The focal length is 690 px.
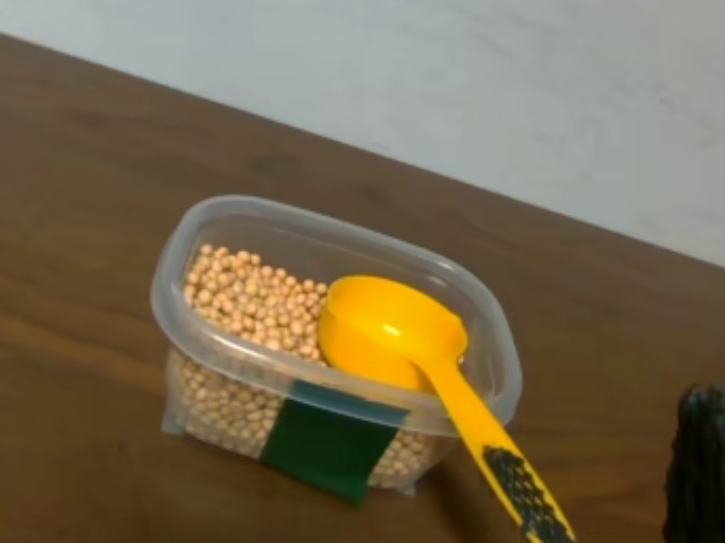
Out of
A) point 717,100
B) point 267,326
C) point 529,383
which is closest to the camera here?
point 267,326

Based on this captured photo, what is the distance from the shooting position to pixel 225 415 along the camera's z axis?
28.0 centimetres

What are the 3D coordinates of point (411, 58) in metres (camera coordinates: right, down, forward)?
(0.040, -0.182, 0.577)

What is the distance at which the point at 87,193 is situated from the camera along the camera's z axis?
0.416m

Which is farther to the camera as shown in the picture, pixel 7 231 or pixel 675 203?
pixel 675 203

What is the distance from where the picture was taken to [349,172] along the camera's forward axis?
56.9 cm

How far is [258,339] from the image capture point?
0.927 ft

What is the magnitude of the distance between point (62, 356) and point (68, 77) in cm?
31.1

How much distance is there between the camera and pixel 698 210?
67.4cm

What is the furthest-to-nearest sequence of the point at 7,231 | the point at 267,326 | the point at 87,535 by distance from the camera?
1. the point at 7,231
2. the point at 267,326
3. the point at 87,535

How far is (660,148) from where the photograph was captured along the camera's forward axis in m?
0.637

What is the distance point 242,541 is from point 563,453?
0.186m

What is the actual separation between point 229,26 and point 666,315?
0.425 metres

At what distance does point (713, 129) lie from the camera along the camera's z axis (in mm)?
630

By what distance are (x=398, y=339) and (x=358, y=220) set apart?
0.754 ft

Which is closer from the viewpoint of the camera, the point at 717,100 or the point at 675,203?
the point at 717,100

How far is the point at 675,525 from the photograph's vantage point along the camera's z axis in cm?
9.6

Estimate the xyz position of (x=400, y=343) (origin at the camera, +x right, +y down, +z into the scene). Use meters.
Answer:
(0.015, 0.029, 0.288)

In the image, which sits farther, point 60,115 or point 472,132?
point 472,132

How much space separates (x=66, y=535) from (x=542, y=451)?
236mm

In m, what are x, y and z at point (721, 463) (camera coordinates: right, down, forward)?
(0.042, 0.022, 0.085)

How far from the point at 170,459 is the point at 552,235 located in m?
0.429

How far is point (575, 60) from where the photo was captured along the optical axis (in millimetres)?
587
